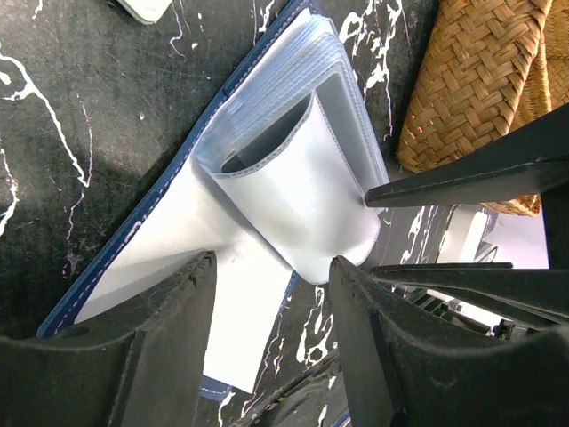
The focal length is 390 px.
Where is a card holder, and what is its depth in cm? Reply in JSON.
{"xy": [287, 181], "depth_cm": 13.4}
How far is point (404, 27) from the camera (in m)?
0.221
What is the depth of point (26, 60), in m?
0.092
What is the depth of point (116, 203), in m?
0.120
